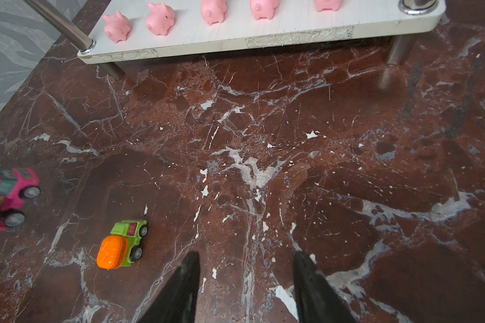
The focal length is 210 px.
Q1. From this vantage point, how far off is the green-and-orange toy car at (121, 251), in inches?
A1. 9 in.

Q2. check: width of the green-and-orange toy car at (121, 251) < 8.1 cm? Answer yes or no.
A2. Yes.

